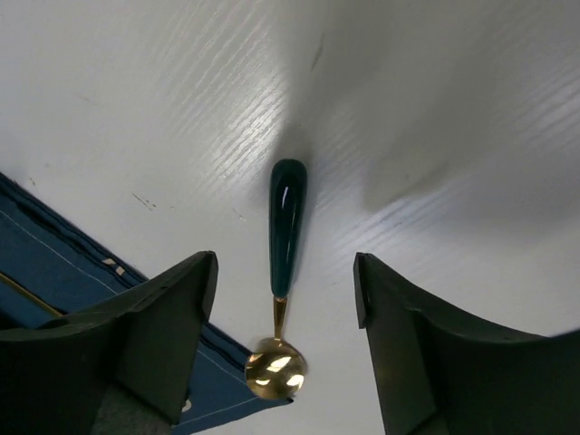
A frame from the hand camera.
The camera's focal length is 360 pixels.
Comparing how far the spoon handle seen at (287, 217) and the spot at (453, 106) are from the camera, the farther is the spoon handle seen at (287, 217).
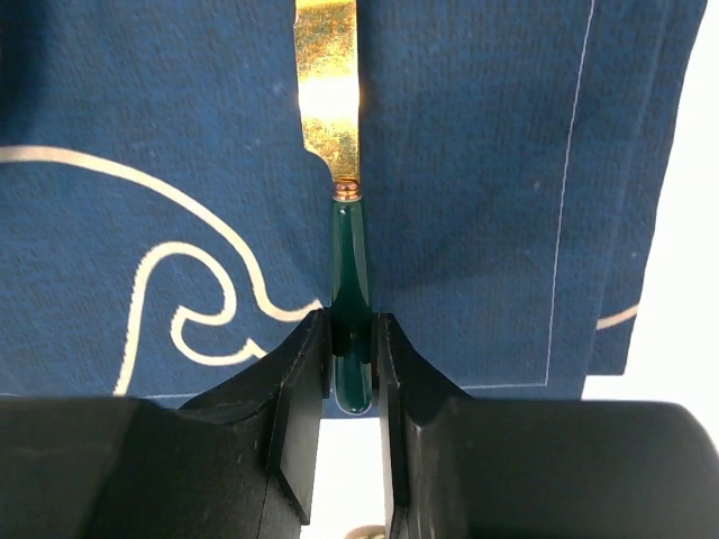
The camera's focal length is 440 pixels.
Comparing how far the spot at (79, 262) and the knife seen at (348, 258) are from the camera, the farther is the spot at (79, 262).
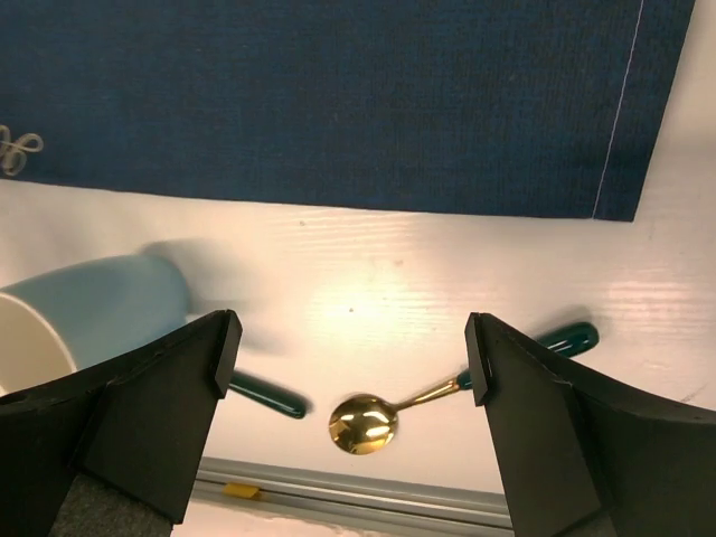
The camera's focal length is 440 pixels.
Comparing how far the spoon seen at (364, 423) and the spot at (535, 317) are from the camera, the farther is the spoon seen at (364, 423).
